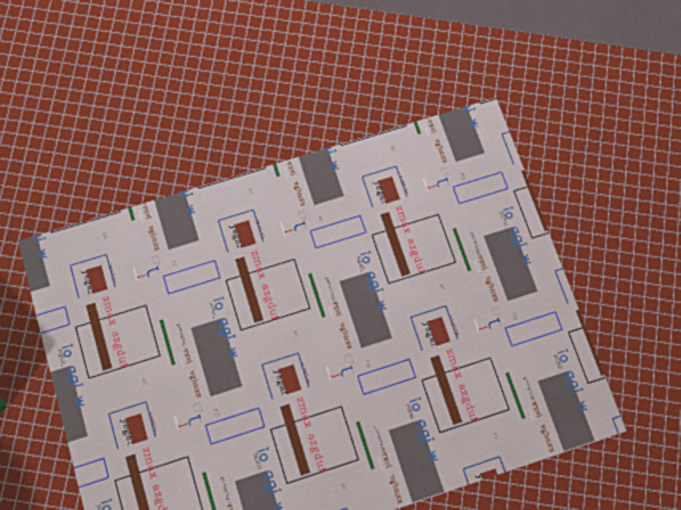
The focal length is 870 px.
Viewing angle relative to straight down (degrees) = 13
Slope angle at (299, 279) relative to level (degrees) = 0
